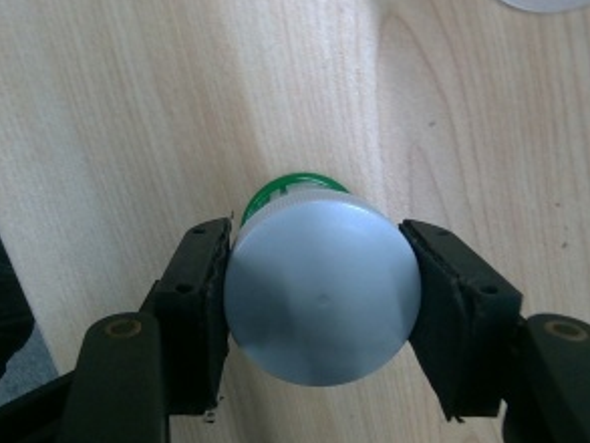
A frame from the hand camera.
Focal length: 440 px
In camera coordinates, the white-capped bottle @ (319, 294) has a depth of 7.9 cm.
The width across the white-capped bottle @ (319, 294) works out to 3.7 cm.
